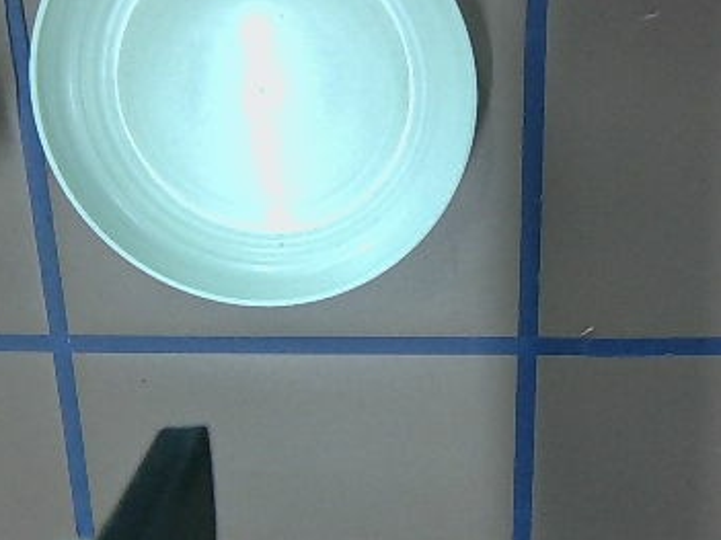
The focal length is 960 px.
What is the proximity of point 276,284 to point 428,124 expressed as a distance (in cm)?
10.6

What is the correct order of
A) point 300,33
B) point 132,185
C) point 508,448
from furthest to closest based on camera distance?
1. point 508,448
2. point 132,185
3. point 300,33

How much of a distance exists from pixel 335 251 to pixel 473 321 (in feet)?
0.26

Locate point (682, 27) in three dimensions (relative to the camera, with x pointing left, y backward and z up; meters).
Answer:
(-0.145, -0.417, 0.109)

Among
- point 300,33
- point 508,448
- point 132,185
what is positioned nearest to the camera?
point 300,33

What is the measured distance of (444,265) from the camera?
47.1 centimetres

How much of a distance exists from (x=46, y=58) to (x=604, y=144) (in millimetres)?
256

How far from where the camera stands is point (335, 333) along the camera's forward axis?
49.1 cm

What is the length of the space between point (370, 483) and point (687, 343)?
181mm

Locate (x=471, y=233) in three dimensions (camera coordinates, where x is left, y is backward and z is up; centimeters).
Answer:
(-5.4, -46.4, 1.8)

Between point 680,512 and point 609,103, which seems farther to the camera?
point 680,512

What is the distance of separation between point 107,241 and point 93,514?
17.5 cm

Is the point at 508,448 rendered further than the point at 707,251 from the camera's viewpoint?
Yes

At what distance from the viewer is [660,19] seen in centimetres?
41.7

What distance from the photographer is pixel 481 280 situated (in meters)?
0.47

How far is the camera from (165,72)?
44.3 cm

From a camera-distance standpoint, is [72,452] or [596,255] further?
[72,452]

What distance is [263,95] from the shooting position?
443 millimetres

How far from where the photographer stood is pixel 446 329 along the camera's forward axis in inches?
19.06

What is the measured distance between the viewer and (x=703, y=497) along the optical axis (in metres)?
0.50

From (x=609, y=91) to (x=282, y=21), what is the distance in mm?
152

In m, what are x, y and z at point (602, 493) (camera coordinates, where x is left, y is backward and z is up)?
(-0.129, -0.509, -0.119)

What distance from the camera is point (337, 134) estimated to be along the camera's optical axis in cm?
44.6
